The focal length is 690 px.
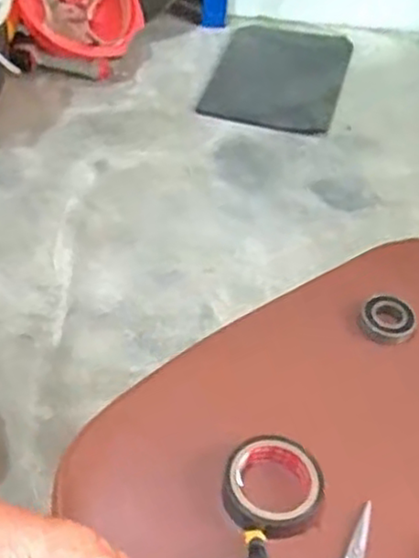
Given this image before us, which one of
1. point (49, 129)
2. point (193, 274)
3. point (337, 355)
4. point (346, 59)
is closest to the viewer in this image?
point (337, 355)

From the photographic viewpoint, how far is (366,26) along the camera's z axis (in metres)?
1.51

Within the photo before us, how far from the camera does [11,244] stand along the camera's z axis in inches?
41.29

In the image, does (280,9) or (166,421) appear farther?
(280,9)

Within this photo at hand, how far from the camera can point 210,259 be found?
3.634 ft

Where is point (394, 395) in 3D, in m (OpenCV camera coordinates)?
(0.109, 0.070, 0.411)

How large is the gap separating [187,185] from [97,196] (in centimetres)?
15.2

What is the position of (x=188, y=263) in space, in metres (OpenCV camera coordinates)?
(-0.035, -0.023, 1.095)

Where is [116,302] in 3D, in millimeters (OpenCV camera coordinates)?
(-142, 36, 1041)

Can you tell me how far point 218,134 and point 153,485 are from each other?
3.197 ft

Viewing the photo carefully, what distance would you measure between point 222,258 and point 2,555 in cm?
91.5

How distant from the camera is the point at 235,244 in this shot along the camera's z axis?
112.5 cm

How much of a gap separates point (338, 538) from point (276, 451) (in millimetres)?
54

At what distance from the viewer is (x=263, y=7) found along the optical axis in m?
1.51

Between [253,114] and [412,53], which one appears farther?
[412,53]

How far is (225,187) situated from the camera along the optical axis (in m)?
1.18

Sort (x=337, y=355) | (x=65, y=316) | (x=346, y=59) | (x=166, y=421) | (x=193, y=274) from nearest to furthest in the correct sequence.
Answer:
(x=166, y=421) → (x=337, y=355) → (x=65, y=316) → (x=193, y=274) → (x=346, y=59)

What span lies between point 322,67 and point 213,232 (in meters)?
0.46

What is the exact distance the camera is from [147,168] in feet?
3.97

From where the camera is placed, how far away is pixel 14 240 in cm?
105.3

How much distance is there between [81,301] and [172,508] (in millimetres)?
681

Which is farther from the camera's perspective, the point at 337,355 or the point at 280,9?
the point at 280,9

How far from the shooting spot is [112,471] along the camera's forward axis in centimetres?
36.9
